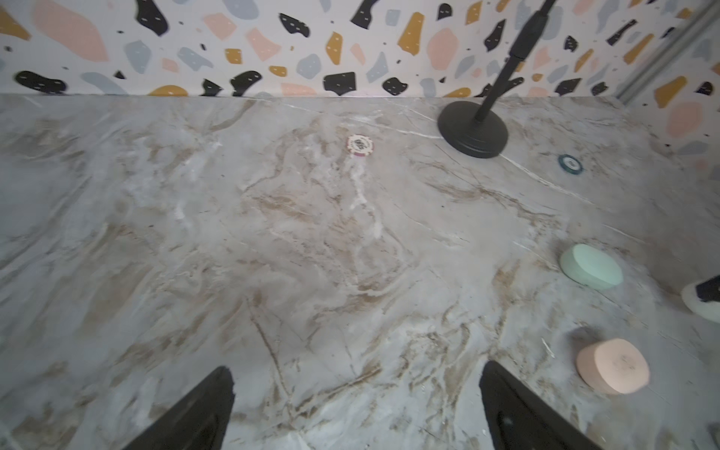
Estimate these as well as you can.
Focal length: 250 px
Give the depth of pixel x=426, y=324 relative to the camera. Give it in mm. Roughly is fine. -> 255 mm
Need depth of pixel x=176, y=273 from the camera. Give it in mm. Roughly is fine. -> 241 mm
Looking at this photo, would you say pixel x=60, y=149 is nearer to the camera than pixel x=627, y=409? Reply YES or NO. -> NO
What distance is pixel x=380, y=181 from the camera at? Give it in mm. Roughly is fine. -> 337 mm
